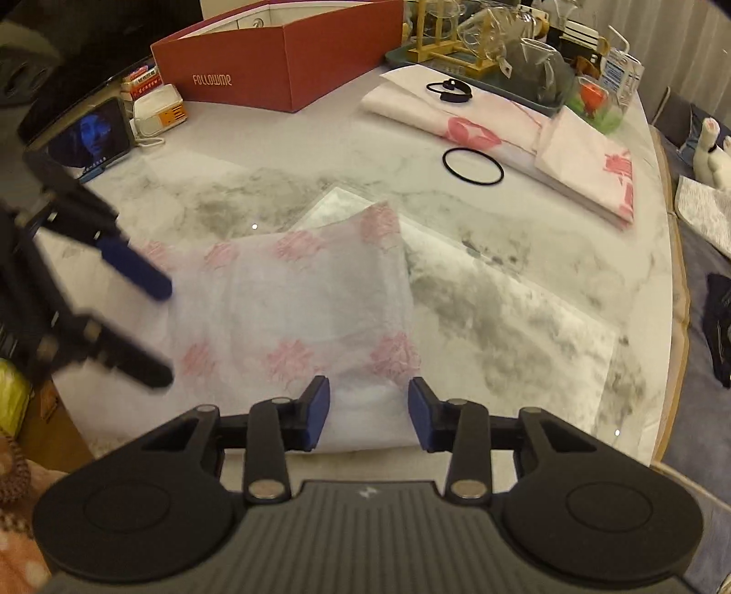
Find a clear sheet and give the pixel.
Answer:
[525,329]

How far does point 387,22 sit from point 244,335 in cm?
44.7

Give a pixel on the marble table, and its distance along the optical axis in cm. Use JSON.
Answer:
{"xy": [525, 283], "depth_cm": 20.4}

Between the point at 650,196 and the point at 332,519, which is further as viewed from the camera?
the point at 650,196

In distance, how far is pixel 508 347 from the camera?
183 mm

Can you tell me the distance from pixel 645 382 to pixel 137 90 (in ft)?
5.928

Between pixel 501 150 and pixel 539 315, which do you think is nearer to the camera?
pixel 539 315

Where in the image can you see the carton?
[623, 76]

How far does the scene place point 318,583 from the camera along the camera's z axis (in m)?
0.035

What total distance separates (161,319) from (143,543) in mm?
187

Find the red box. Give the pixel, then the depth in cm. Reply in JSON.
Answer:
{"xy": [283, 55], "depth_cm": 25.1}

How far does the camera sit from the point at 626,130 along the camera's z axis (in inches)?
13.65

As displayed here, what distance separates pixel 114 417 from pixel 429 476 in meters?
0.185

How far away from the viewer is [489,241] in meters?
0.221

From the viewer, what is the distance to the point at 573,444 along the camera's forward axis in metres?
0.070

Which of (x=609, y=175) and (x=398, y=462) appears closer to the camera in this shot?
(x=398, y=462)

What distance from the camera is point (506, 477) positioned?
0.475ft

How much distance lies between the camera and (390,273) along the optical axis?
0.172 meters

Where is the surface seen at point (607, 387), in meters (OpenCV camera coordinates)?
(0.145, 0.044, 0.168)

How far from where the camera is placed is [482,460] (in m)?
0.066

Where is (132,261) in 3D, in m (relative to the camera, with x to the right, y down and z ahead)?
(-0.144, -0.032, 0.170)
